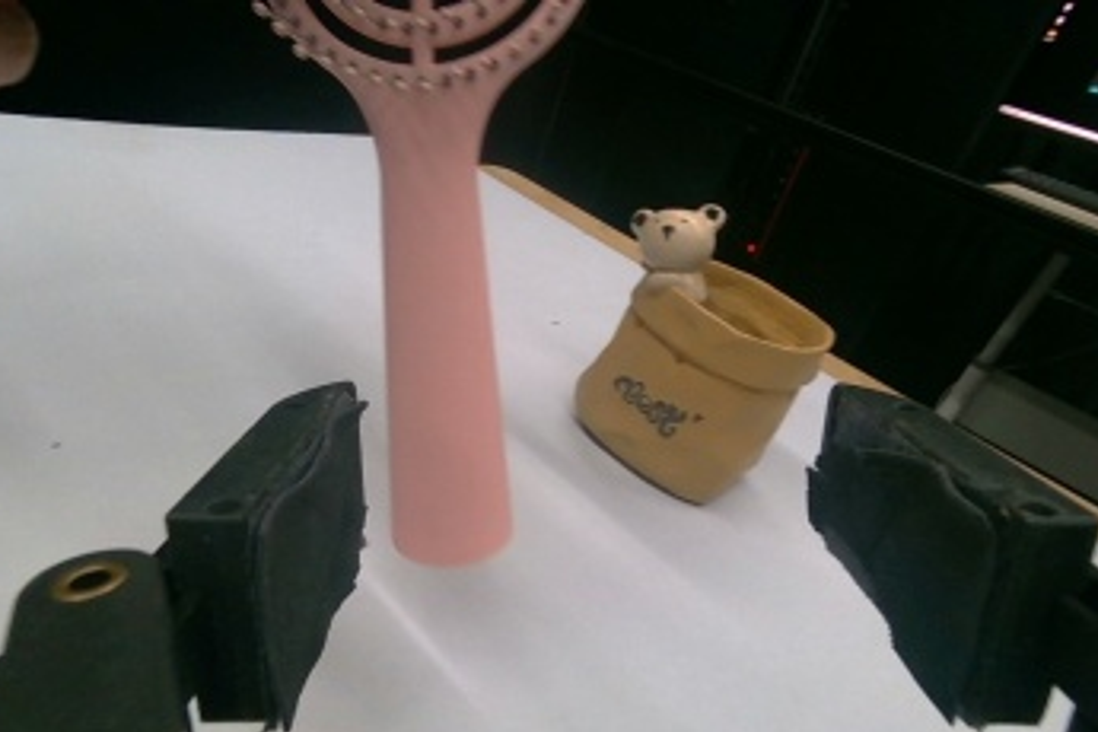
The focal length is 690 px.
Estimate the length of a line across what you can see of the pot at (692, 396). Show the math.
Actual span ≈ 9.8 cm
Edges: (615, 455), (740, 271)
Span in the image = sqrt((740 - 615)^2 + (455 - 271)^2) = 222 px
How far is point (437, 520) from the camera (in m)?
0.168
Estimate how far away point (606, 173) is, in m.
1.620
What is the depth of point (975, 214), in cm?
102.9
